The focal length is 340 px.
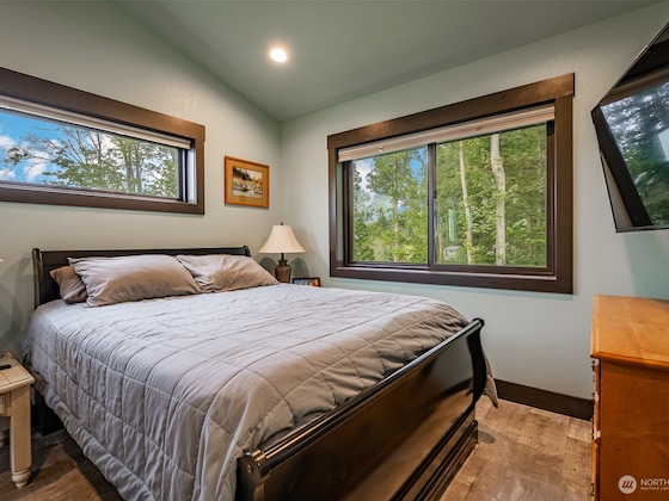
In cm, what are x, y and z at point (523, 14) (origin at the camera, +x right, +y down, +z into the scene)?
(117, -146, 213)

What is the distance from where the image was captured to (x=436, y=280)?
9.00 ft

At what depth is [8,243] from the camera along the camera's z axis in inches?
79.6

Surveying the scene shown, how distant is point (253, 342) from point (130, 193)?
2.27m

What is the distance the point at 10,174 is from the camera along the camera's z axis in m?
2.12

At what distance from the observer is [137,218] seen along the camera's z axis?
2657mm

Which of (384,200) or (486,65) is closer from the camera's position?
(486,65)

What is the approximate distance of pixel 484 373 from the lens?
6.28 feet

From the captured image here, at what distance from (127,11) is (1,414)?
111 inches

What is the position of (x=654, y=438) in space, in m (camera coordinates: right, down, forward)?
(0.78, 0.46, 0.85)

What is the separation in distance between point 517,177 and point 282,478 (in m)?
2.53

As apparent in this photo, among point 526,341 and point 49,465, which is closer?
point 49,465

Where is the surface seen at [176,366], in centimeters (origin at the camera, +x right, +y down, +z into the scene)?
(-46, 34, 97)

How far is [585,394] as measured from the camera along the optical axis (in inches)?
84.1

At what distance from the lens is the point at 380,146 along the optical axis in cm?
309

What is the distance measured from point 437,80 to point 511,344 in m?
2.09

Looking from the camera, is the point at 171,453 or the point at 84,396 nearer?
the point at 171,453

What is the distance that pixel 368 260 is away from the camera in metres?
3.38

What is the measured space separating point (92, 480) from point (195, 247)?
1.86m

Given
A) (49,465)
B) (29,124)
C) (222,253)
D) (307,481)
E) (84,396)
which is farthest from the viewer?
(222,253)

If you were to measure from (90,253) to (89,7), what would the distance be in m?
1.77

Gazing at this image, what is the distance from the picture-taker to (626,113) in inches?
62.1

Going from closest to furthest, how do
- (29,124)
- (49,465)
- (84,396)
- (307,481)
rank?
(307,481)
(84,396)
(49,465)
(29,124)
